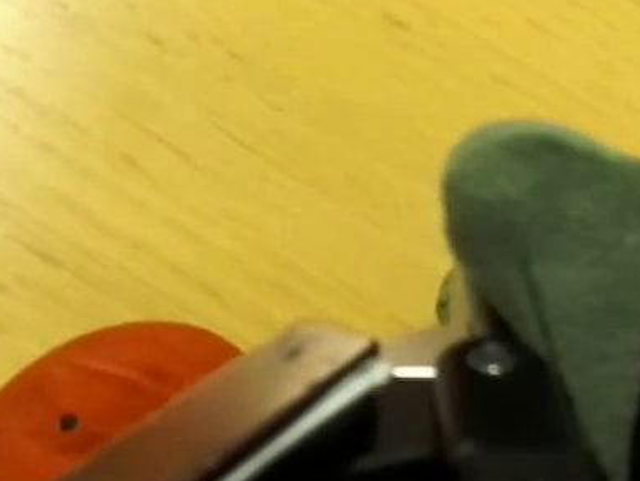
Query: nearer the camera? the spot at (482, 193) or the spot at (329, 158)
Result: spot at (482, 193)
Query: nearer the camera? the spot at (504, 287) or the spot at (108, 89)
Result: spot at (504, 287)
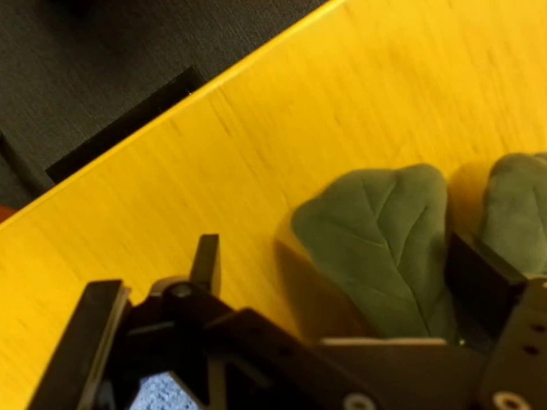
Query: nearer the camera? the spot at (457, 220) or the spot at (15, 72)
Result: spot at (457, 220)
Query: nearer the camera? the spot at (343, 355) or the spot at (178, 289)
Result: spot at (343, 355)
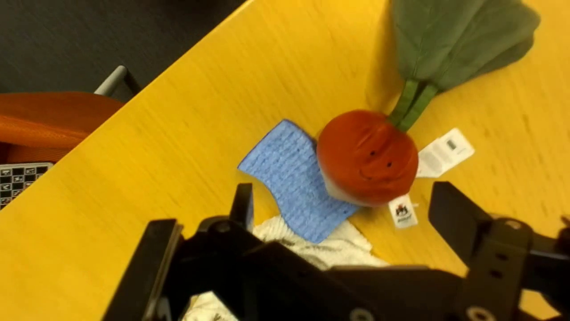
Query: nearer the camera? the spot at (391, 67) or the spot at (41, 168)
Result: spot at (391, 67)
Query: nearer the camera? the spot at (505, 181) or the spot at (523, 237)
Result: spot at (523, 237)
